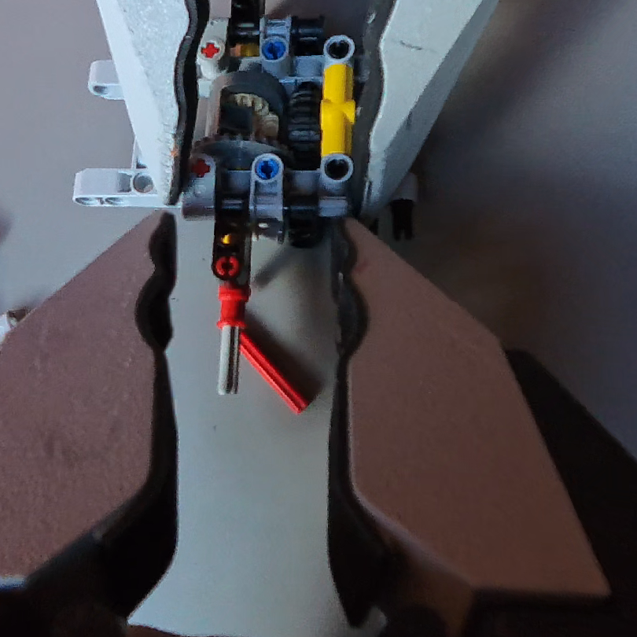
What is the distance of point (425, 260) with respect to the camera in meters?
0.16

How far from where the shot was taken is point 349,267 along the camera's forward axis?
0.376 ft

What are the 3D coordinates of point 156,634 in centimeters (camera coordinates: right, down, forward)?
(-4.0, 7.4, 15.3)

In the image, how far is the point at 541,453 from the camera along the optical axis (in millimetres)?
82

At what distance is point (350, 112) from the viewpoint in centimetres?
14.8

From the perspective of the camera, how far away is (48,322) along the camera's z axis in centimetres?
9.5

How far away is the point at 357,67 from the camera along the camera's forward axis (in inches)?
6.20

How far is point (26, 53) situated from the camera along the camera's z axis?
0.19 metres

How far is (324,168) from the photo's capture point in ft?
0.48

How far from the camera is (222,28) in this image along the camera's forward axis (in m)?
0.16
